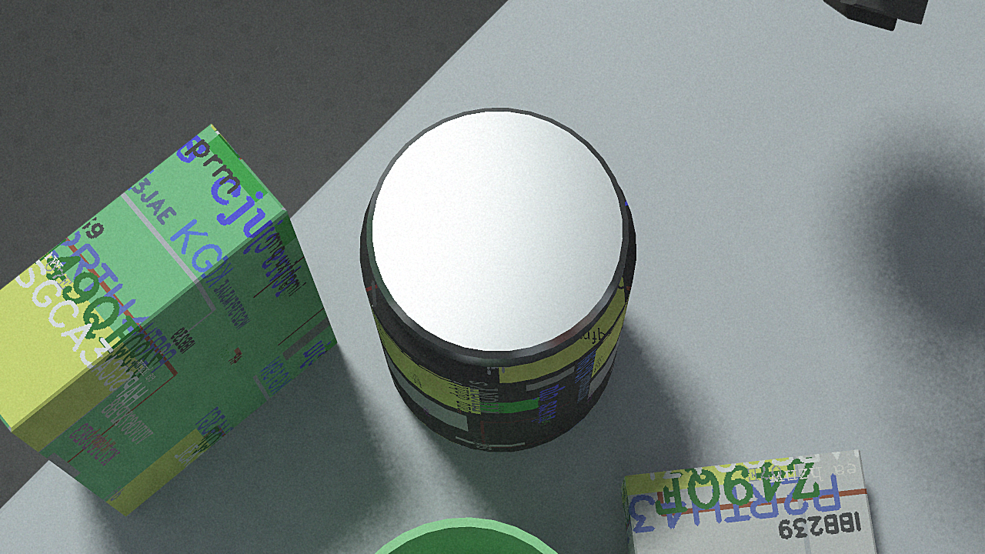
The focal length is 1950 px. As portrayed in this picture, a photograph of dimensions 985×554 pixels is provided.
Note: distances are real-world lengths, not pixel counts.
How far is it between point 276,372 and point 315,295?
0.06 m

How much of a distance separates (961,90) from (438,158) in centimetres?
25.7

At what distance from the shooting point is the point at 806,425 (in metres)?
0.72

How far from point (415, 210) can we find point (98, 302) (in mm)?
98

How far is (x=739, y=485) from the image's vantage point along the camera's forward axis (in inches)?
26.91

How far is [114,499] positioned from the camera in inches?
26.92

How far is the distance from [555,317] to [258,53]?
99.6cm

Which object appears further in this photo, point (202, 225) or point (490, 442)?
point (490, 442)

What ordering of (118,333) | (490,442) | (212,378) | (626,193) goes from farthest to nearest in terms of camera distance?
1. (626,193)
2. (490,442)
3. (212,378)
4. (118,333)

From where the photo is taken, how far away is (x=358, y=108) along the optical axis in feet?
5.00

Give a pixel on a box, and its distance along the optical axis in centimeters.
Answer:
(158, 325), 56.7 centimeters

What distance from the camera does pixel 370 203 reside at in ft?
1.94

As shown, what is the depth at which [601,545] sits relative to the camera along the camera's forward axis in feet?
2.33

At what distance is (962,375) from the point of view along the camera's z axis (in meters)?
0.72

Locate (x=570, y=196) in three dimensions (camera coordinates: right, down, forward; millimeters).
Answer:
(24, -24, 590)

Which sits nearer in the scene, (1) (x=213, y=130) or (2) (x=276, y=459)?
(1) (x=213, y=130)

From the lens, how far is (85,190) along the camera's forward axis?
150.8cm

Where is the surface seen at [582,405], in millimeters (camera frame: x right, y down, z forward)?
(32, 45, 686)
